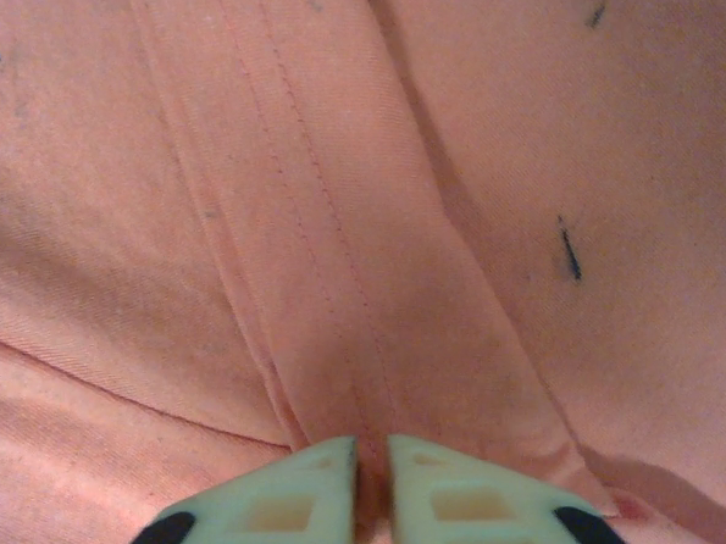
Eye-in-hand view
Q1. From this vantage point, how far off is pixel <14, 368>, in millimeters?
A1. 96 millimeters.

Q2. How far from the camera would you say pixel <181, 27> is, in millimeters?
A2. 89 millimeters.

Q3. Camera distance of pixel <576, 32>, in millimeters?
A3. 93 millimeters.

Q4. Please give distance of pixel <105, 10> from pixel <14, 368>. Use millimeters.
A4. 73 millimeters.

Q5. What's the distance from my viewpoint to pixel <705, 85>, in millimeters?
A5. 96 millimeters.

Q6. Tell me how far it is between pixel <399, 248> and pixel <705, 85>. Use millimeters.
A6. 71 millimeters.

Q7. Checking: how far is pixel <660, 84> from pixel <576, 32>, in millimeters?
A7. 21 millimeters.

